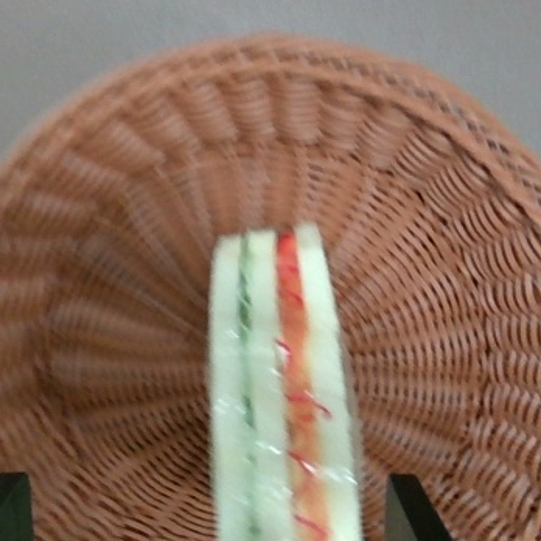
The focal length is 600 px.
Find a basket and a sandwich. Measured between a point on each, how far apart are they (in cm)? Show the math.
Basket: at (67, 282), depth ≈ 29.4 cm
Sandwich: at (282, 422), depth ≈ 21.3 cm
Gap in the image plane ≈ 11.3 cm
Depth gap = 29.4 - 21.3 = 8.1 cm
Straight-line distance = √(gap in the image plane² + depth gap²) = √(11.3² + 8.1²) = 13.9 cm
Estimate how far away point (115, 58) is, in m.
0.29
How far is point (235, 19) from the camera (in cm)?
28.2
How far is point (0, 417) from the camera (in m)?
0.29
